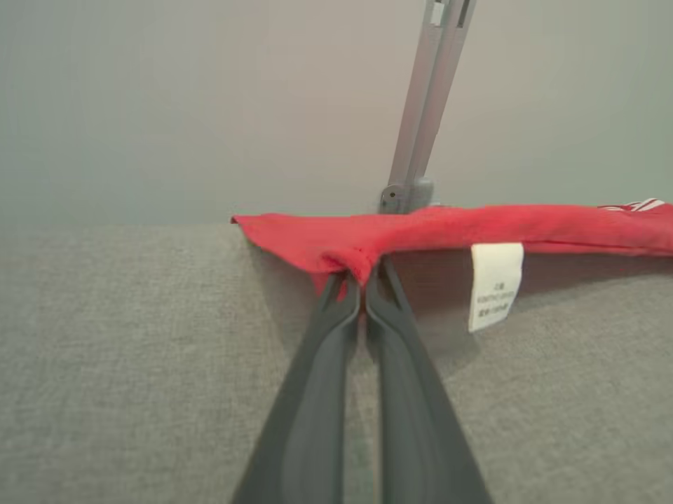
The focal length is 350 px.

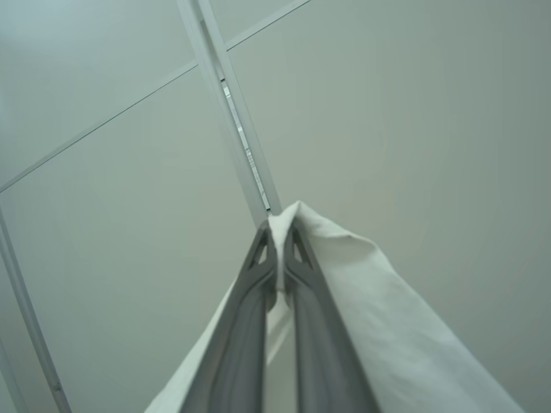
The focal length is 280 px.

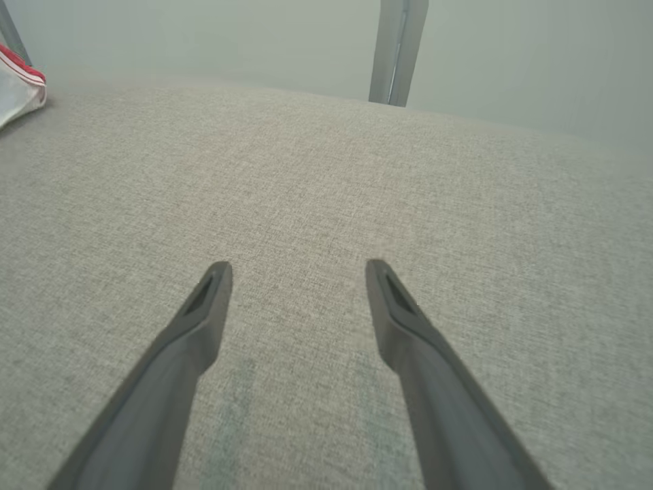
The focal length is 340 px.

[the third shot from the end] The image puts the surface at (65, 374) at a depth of 12 centimeters.
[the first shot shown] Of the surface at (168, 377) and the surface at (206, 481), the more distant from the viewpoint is the surface at (168, 377).
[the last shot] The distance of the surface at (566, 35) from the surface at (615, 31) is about 6 centimeters.
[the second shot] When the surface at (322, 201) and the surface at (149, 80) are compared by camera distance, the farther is the surface at (149, 80).
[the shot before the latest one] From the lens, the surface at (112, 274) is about 80 centimeters away.
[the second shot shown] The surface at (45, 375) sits 93 centimeters from the camera.
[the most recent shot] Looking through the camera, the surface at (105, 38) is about 65 centimeters away.
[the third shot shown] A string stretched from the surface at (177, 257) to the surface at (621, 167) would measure 31 centimeters.
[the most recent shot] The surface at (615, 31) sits 47 centimeters from the camera.
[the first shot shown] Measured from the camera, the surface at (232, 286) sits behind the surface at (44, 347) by 4 centimeters.
